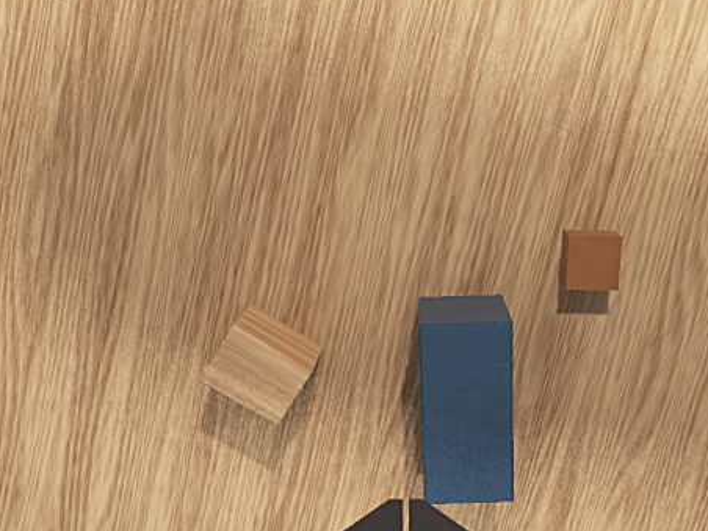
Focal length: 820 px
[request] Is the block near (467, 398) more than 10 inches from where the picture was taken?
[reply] Yes.
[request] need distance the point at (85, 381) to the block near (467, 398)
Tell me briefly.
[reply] That's roughly 9.4 inches.
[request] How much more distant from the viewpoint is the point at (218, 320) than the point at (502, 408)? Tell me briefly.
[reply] About 2.7 inches further away.
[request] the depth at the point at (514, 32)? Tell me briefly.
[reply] Estimated at 17.9 inches.
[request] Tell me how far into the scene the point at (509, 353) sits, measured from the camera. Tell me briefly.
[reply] The camera is 16.8 inches from the point at (509, 353).
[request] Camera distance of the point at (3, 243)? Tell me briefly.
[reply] That's 19.8 inches.
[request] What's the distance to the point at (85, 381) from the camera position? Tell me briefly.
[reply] Close to 20.4 inches.
